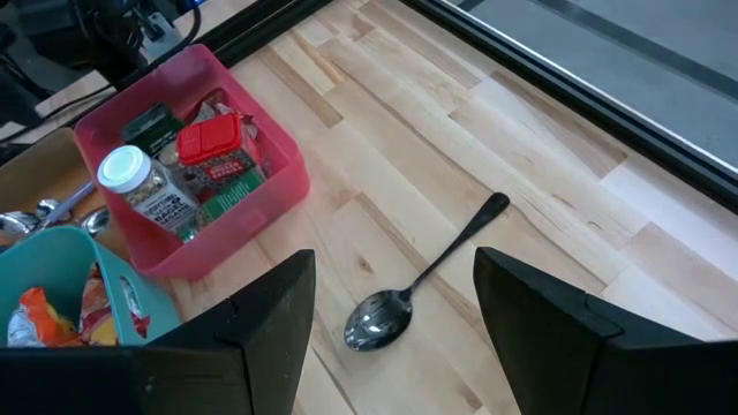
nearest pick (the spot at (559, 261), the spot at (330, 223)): The spot at (559, 261)
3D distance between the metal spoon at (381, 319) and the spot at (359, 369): 48 mm
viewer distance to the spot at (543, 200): 365 mm
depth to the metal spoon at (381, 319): 326 mm
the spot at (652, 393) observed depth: 52 mm
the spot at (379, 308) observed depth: 332 mm
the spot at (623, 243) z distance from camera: 332 mm
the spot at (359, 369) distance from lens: 327 mm
